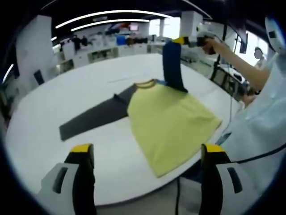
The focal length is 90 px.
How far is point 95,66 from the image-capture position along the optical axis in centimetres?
79.2

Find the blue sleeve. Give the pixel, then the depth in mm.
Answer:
[173,65], 376 mm

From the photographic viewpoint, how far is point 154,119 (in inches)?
13.56

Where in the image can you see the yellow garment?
(172, 123)

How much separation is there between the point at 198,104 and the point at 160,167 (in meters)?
0.340

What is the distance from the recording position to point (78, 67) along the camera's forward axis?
5.662 ft

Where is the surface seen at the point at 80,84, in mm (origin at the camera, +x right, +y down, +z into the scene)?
(-463, -139, 533)

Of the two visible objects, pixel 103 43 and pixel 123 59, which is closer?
pixel 123 59

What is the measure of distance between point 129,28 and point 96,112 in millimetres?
5410

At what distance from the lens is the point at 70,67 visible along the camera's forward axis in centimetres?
215.7

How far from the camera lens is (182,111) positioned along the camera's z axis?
14.95 inches

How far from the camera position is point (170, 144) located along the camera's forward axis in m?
0.272

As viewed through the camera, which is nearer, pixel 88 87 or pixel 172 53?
pixel 172 53

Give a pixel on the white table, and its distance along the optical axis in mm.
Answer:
[89, 76], 624 mm

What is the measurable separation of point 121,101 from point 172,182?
37.2 centimetres

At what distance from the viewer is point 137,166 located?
0.724 feet

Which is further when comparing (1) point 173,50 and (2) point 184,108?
(2) point 184,108

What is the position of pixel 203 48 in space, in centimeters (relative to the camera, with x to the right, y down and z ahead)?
(22.8, -22.5, 28.0)

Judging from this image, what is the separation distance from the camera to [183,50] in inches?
117.19

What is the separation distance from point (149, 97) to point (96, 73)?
52.6cm
